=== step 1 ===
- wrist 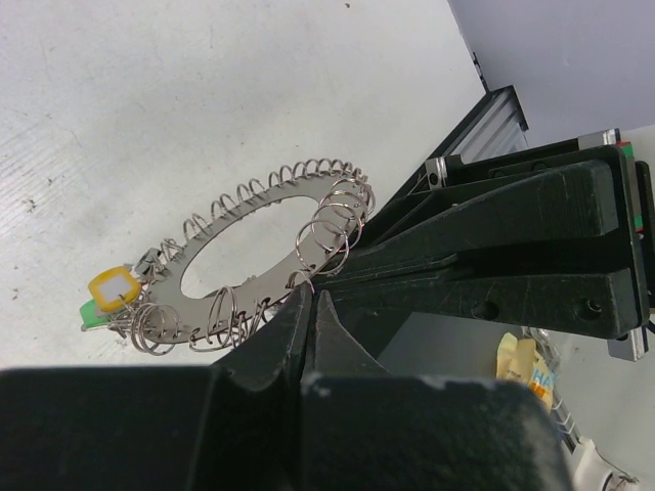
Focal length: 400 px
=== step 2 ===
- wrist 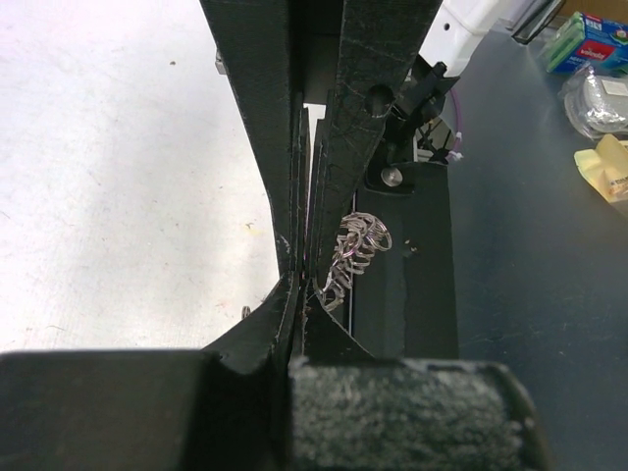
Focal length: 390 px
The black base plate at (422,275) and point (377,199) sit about 11.6 centimetres from each other.
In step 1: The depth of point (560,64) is 64.2 centimetres.
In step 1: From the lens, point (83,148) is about 37.2 centimetres away.
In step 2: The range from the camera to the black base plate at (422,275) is 49.4 centimetres.
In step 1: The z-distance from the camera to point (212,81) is 43.4 centimetres.
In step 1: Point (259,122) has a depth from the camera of 46.8 centimetres.
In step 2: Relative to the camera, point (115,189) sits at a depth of 46.0 centimetres.
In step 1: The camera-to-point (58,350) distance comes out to 37.1 centimetres.
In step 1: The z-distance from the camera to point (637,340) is 13.7 centimetres.
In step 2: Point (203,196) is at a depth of 47.7 centimetres.
